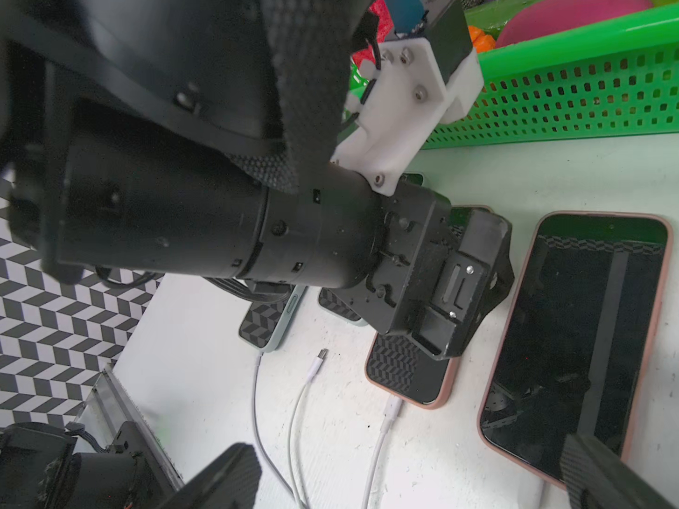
| measured distance the surface at x=108, y=303 to the surface at x=165, y=324 | 16.2 centimetres |
| the surface at x=554, y=96 camera depth | 19.0 centimetres |
| the surface at x=561, y=383 / the surface at x=51, y=252 distance | 21.7 centimetres |
